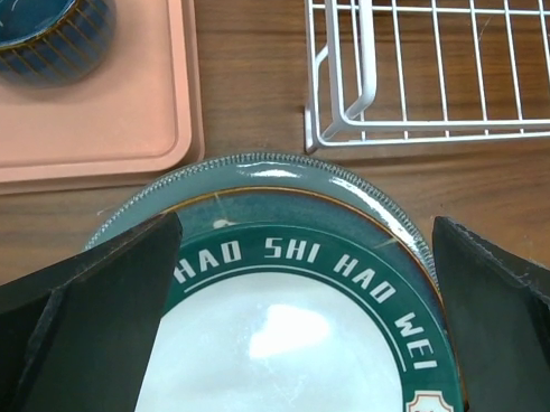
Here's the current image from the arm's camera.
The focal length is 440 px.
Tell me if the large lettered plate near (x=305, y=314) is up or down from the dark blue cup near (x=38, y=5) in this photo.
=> down
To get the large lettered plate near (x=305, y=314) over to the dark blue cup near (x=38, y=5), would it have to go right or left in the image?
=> left
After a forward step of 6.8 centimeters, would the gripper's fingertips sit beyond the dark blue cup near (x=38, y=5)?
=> no
